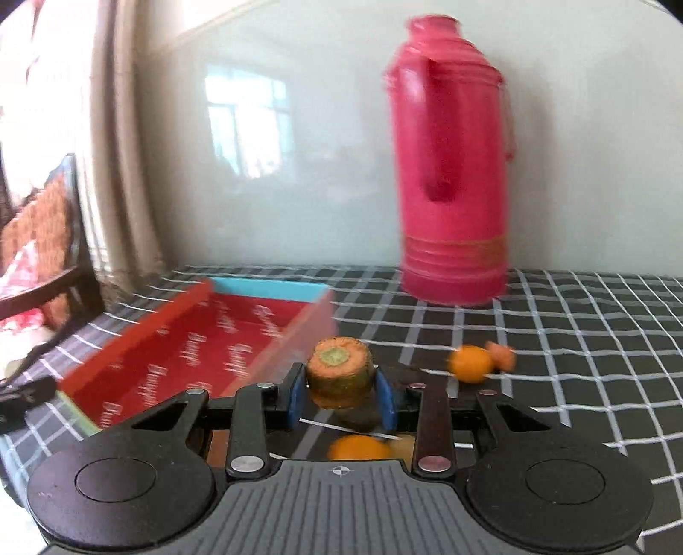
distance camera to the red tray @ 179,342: 32.7 cm
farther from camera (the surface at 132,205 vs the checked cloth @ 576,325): The surface at 132,205
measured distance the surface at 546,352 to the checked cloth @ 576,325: 7.5 cm
